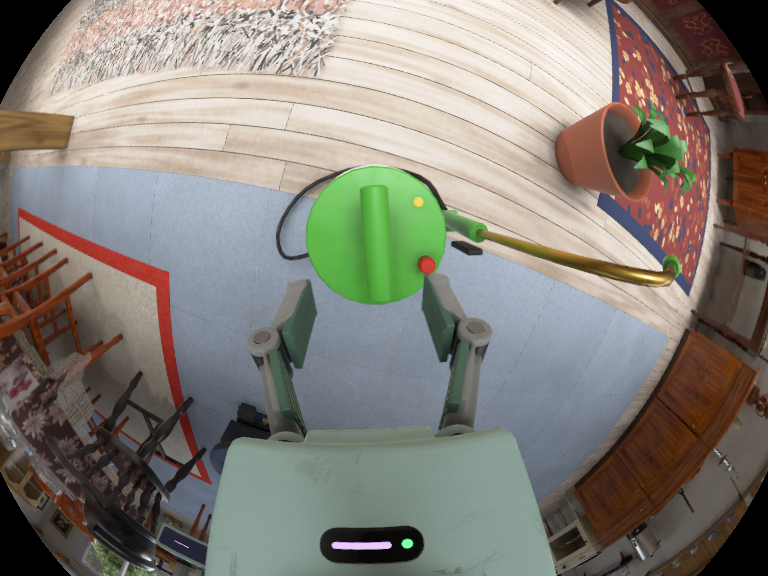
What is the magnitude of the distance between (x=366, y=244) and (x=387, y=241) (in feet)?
0.06

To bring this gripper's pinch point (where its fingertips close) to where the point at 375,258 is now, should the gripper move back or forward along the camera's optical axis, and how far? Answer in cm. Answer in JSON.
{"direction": "forward", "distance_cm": 7.4}

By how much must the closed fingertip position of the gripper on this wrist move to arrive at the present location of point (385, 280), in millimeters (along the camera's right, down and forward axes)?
(10, -16, 81)

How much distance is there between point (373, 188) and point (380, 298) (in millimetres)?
92

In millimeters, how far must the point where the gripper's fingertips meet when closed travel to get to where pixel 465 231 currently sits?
193

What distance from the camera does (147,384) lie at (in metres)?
0.88

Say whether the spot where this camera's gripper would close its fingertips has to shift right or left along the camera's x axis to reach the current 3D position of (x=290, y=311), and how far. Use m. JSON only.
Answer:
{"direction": "left", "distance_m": 0.034}

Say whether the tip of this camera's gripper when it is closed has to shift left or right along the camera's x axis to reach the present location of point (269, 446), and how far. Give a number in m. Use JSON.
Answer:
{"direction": "left", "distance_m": 0.018}

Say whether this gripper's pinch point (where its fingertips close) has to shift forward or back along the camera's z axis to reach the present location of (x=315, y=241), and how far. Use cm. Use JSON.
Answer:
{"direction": "forward", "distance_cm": 12.2}

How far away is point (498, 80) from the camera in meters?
0.58

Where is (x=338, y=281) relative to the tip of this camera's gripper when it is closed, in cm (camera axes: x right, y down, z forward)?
(-4.1, -1.6, 13.7)

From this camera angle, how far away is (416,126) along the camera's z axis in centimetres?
63.0

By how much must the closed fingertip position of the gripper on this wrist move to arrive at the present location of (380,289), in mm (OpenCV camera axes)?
(5, -8, 82)

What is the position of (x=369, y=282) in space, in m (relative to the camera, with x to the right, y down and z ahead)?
(-0.012, -0.005, 0.220)

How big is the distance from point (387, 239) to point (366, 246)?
0.060 feet

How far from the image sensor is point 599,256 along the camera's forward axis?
77.9 centimetres

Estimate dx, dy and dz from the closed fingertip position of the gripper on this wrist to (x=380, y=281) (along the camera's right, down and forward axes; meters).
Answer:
(0.005, -0.015, 0.080)

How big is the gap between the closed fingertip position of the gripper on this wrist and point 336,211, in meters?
0.15

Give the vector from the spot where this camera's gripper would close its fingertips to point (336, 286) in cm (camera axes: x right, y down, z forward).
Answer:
(-4.3, -1.1, 13.9)

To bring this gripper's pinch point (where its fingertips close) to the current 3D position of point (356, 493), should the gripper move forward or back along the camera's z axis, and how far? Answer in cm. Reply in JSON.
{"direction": "back", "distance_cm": 9.6}
